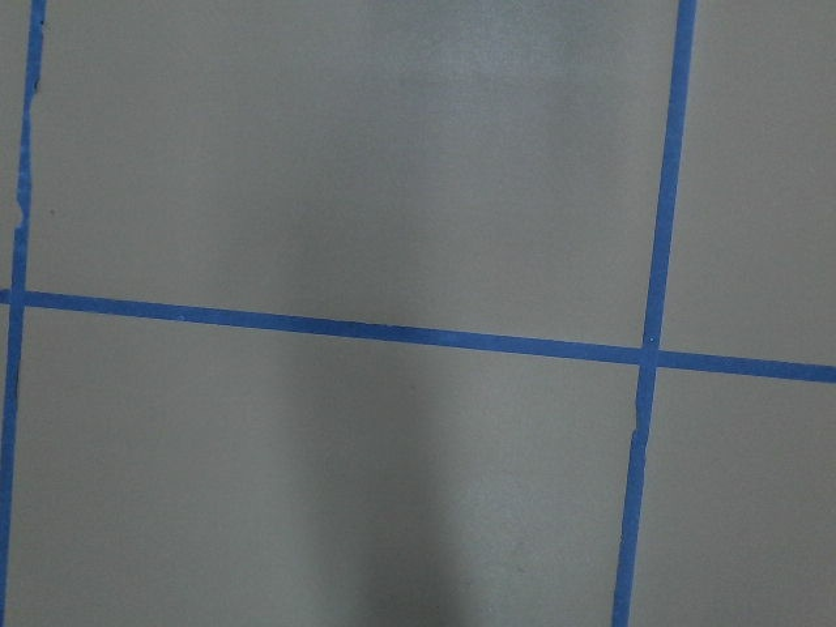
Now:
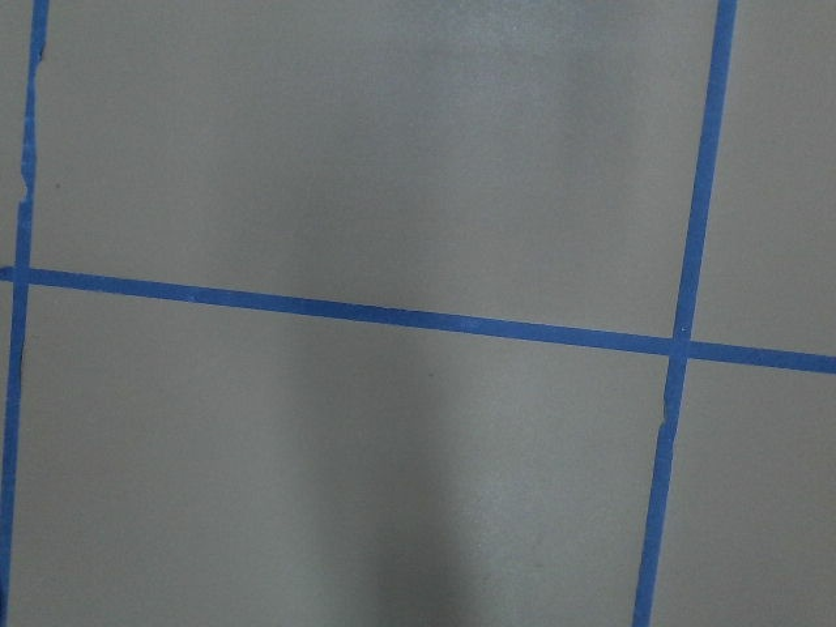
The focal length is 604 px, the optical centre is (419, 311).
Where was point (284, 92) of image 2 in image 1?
[268, 119]
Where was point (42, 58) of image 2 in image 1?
[37, 90]
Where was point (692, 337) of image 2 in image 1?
[661, 347]
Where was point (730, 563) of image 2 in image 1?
[704, 564]
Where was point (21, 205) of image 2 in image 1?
[17, 231]
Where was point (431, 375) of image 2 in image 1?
[413, 387]
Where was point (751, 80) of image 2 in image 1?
[709, 102]
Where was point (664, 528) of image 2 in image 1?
[639, 531]
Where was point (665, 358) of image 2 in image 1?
[636, 367]
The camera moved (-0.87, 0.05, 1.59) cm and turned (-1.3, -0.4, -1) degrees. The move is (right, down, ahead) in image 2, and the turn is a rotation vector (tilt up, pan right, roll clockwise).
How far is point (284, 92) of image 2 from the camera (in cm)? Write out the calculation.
In image 1: (268, 119)
Lens distortion: small
With the camera's turn undone = (268, 119) rotated by (1.3, 0.4, 1) degrees = (275, 102)
Disparity in y = 102 - 92 = 10 px
Pixels from centre = 102 - 311 = -209 px
Depth = (focal length × move down - pixels from centre × move ahead) / disparity = (604 × 0.05 - (-209) × 1.59) / 10 = (30.2 - (-332.31)) / 10 = 362.51 / 10 = 36.3 cm
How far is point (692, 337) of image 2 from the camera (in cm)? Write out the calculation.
In image 1: (661, 347)
Lens distortion: small
With the camera's turn undone = (661, 347) rotated by (1.3, 0.4, 1) degrees = (665, 338)
Disparity in x = 665 - 692 = -27 px
Pixels from centre = 665 - 419 = 246 px
Depth = (focal length × move right - pixels from centre × move ahead) / disparity = (604 × (-0.87) - 246 × 1.59) / (-27) = (-525.48 - 391.14) / (-27) = -916.62 / (-27) = 33.9 cm
